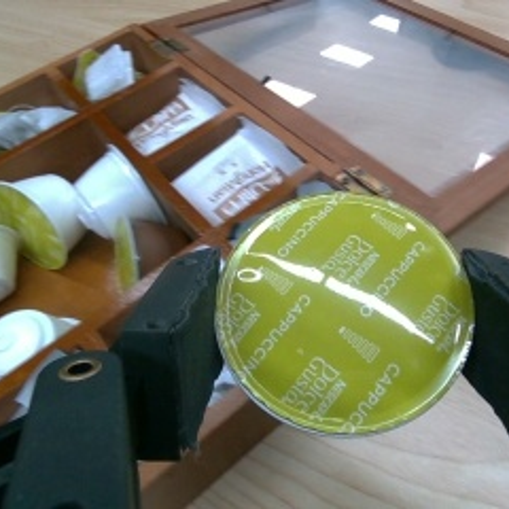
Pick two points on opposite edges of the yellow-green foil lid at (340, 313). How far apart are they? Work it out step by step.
Real span: about 4.7 cm
Edge pixels: (217, 313), (471, 313)
Span in the image = 471 - 217 = 254 px
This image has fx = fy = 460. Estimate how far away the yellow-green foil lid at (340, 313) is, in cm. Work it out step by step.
Depth = focal length * real span / span in the image = 460 * 4.7 / 254 = 8.5 cm
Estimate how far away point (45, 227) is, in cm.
23.6
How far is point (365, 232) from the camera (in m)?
0.086
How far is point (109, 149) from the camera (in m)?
0.241
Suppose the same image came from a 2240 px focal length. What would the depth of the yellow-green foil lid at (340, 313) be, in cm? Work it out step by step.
Depth = focal length * real span / span in the image = 2240 * 4.7 / 254 = 41.4 cm
